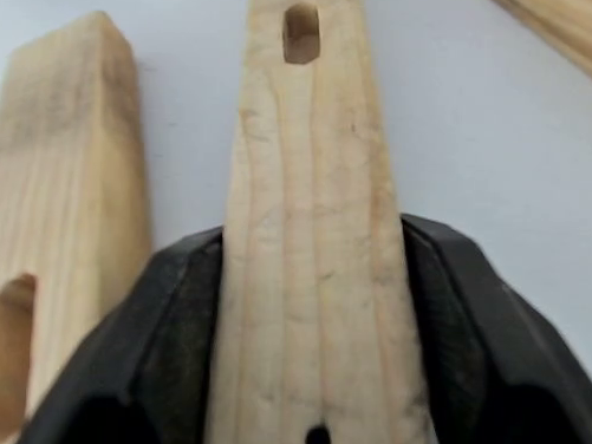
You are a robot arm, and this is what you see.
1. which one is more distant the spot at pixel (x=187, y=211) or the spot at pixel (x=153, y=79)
My answer is the spot at pixel (x=153, y=79).
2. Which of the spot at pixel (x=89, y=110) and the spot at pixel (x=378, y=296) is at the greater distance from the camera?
Probably the spot at pixel (x=89, y=110).
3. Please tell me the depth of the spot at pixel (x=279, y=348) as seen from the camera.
Estimated at 7.0 centimetres.
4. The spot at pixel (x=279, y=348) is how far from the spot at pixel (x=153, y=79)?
They're about 12.2 centimetres apart.
